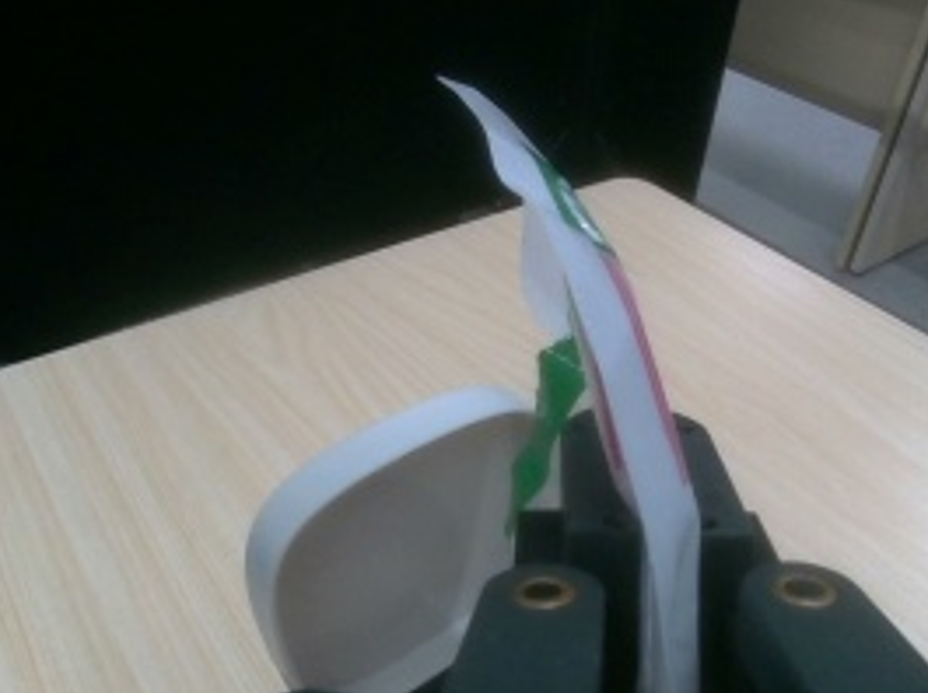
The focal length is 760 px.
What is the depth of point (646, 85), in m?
1.342
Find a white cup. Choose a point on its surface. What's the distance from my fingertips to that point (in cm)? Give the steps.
Where the fingertips would meet: at (616, 457), depth ~ 11.2 cm
White cup: at (393, 519), depth ~ 15.3 cm
Ahead = object depth - fingertip depth = 15.3 - 11.2 = 4.1 cm
Right of the fingertips ~ -4.1 cm
Down from the fingertips ~ 1.5 cm
Straight-line distance = sqrt(ahead**2 + right**2 + down**2) = sqrt(4.1**2 + (-4.1)**2 + 1.5**2) = 6.0 cm
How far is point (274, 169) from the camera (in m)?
0.852
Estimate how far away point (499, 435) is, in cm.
16.0
